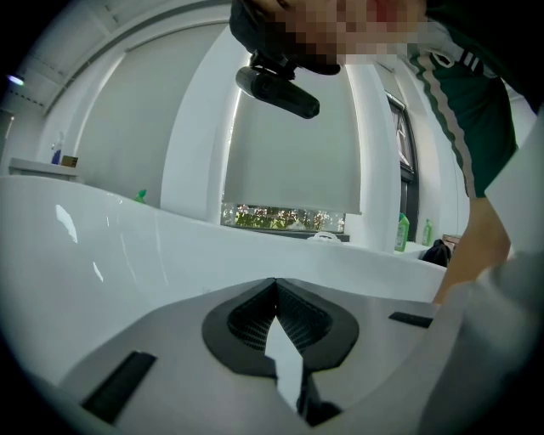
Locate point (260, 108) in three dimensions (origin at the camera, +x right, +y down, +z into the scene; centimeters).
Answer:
(-6.3, -56.6, 55.0)

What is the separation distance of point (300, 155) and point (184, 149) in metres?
0.504

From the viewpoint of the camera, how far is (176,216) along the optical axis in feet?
1.115

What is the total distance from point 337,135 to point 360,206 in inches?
16.35

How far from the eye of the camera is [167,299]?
314mm

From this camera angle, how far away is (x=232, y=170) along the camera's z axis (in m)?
0.563

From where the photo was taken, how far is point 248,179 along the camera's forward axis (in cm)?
57.2

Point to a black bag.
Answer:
(438, 252)

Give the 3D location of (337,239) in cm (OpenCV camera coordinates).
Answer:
(30.2, 10.5, 56.2)

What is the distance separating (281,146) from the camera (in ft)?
1.887

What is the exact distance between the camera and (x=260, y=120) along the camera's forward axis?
556 millimetres

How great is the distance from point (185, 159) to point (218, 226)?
288 mm

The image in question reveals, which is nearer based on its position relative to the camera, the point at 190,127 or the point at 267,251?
the point at 267,251

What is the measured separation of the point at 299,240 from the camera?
0.330m

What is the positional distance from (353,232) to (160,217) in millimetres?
933

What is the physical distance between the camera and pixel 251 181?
57.4 cm

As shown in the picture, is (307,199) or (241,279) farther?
(307,199)
